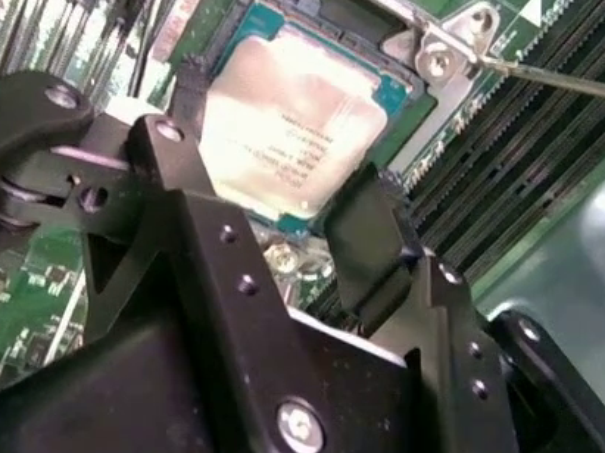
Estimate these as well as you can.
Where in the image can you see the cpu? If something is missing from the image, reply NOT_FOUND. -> 303,125
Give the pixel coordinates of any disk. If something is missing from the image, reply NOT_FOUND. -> NOT_FOUND
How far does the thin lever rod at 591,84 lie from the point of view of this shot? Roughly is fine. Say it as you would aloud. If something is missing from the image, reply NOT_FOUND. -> twelve centimetres
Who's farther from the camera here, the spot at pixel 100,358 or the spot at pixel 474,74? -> the spot at pixel 474,74
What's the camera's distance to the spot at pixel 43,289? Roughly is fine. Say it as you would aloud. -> eighteen centimetres
